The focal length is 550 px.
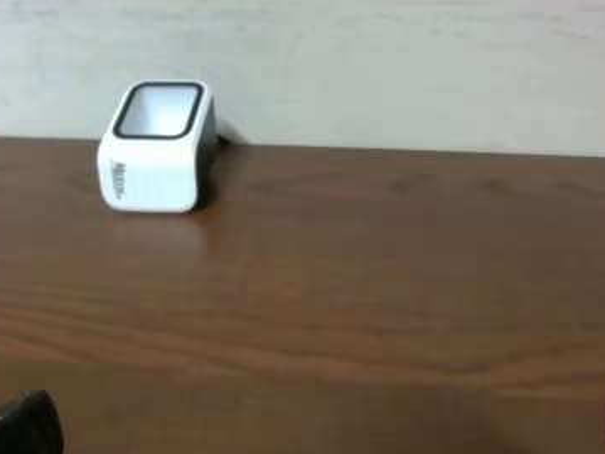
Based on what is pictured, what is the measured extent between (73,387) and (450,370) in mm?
222

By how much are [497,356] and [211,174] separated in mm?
343

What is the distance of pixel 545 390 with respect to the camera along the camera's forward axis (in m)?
0.304

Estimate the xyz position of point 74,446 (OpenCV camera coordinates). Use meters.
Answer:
(-0.119, 0.115, 0.288)

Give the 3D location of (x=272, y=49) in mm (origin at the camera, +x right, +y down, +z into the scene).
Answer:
(-31, -183, 569)

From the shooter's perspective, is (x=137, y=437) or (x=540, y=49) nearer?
(x=137, y=437)

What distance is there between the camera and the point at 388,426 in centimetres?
28.9

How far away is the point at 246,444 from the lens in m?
0.283

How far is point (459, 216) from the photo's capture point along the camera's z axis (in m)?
0.474

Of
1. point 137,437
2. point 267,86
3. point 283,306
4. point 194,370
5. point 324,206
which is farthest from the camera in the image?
point 267,86

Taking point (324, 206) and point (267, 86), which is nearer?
point (324, 206)

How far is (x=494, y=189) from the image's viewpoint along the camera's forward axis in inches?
20.28

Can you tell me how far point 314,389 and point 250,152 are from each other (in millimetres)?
346

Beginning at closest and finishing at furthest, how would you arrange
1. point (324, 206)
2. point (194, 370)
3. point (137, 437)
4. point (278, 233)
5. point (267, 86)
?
point (137, 437) < point (194, 370) < point (278, 233) < point (324, 206) < point (267, 86)

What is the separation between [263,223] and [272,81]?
0.188 metres

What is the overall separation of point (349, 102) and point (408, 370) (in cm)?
34.1

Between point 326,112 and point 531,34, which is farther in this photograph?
point 326,112

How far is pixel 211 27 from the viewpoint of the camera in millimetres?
567

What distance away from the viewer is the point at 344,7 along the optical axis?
1.765 feet

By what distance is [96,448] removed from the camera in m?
0.286

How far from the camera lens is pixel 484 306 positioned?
14.59 inches

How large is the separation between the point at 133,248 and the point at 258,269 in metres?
0.108

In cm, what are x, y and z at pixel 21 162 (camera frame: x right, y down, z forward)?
(-30.2, -6.9, 59.9)
